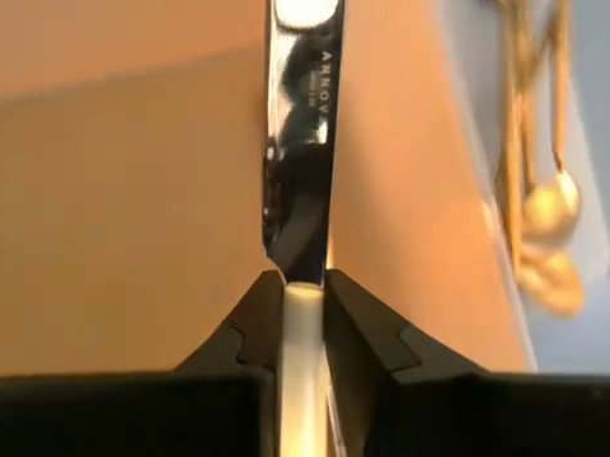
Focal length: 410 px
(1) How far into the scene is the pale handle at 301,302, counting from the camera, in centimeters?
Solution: 9.4
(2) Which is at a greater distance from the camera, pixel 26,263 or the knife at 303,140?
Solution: pixel 26,263
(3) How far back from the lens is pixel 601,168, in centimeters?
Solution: 28.1
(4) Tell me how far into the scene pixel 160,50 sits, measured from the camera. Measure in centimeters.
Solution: 16.6
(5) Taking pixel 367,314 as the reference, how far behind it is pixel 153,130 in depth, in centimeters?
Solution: 8.3
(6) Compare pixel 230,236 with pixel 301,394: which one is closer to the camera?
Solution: pixel 301,394
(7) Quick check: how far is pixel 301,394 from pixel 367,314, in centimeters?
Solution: 2.8
